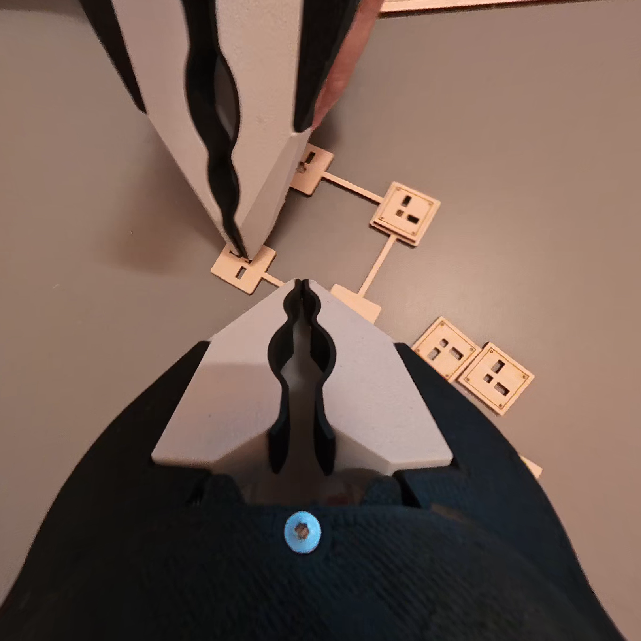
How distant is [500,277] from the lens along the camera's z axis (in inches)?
5.97

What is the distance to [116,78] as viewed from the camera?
18.2 centimetres

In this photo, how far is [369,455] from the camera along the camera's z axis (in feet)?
0.220

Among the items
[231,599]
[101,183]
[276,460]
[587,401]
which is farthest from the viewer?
[101,183]

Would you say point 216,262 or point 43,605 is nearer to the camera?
point 43,605

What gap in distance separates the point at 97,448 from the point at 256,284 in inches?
4.15

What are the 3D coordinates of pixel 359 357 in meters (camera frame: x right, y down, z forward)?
(0.010, 0.010, 0.091)

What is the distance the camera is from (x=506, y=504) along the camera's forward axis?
6.0 cm

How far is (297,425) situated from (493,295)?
0.355 feet

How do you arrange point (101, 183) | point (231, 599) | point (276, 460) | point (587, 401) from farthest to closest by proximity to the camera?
point (101, 183) → point (587, 401) → point (276, 460) → point (231, 599)

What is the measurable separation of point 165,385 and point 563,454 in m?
0.157

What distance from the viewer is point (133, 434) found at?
0.067 m

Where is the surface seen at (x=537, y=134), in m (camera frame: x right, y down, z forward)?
(0.105, -0.091, 0.159)

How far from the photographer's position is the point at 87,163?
176 millimetres

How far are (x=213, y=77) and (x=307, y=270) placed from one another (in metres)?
0.086

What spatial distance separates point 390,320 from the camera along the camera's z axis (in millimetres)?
153

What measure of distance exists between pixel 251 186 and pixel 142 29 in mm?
55

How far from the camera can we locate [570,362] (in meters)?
0.145

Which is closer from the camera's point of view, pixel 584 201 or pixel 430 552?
pixel 430 552

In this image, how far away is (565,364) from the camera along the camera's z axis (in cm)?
14.5

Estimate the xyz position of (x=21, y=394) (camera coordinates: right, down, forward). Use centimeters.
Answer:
(-15.8, 3.9, 16.0)

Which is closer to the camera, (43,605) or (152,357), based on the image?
(43,605)

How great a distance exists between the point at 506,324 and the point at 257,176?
124 mm
